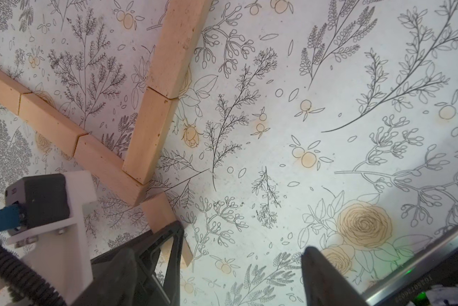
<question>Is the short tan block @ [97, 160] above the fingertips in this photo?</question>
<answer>yes</answer>
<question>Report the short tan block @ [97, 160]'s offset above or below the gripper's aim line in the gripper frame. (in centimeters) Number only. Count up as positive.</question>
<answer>-5.5</answer>
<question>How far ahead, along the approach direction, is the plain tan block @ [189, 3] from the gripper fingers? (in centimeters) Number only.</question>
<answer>15.0</answer>
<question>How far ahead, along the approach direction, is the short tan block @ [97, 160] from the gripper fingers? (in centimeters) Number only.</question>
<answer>15.3</answer>
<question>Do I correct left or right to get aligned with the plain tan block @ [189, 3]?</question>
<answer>left</answer>
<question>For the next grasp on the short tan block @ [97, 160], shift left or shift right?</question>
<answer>left</answer>
